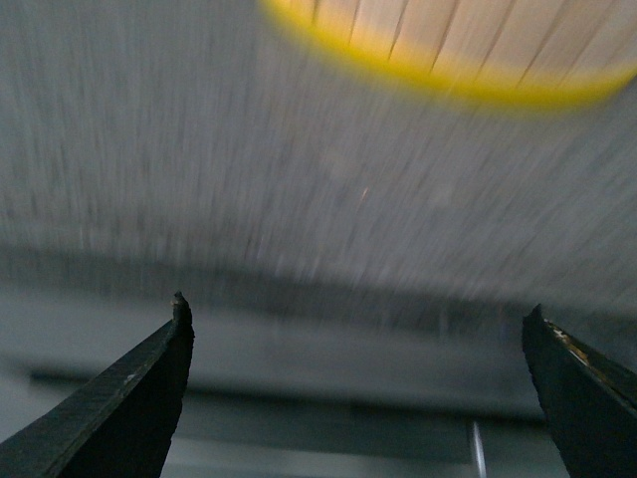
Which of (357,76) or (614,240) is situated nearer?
(614,240)

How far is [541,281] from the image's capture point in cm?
14.1

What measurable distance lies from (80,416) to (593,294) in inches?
6.17

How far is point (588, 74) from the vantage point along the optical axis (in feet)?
0.559

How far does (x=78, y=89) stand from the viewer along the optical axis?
18.1 centimetres

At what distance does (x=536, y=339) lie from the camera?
0.094 metres

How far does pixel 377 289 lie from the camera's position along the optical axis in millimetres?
137

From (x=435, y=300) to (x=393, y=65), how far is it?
10.8 cm

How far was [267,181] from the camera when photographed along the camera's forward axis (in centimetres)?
15.5

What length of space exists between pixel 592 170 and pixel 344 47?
0.129m

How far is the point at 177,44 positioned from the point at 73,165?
0.105 metres

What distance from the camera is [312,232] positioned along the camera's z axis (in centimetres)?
14.4

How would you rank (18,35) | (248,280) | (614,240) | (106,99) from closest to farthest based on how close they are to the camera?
(248,280) < (614,240) < (106,99) < (18,35)

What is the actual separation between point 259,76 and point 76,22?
11.3cm

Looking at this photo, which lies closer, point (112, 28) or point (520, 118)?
point (520, 118)

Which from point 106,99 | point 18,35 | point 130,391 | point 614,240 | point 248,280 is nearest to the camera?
point 130,391

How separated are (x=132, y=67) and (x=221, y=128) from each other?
6.8 centimetres

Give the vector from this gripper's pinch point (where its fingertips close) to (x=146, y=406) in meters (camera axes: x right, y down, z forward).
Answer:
(-0.042, 0.010, -0.026)

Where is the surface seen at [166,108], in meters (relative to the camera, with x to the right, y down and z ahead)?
(-0.068, -0.062, 0.179)

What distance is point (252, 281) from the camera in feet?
0.440

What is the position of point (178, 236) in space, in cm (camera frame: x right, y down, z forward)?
(-5.0, -0.3, 14.2)

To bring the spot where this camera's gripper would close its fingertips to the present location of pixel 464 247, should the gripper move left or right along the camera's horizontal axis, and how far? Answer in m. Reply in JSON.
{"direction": "right", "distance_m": 0.045}

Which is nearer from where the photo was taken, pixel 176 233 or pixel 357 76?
pixel 176 233

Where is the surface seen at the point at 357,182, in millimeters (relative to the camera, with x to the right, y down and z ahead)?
(16, -25, 161)

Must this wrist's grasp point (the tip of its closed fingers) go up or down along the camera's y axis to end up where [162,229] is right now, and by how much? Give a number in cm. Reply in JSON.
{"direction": "up", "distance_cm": 2.7}

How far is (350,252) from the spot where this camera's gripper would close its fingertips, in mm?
44

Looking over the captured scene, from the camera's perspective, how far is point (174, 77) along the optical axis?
0.195m
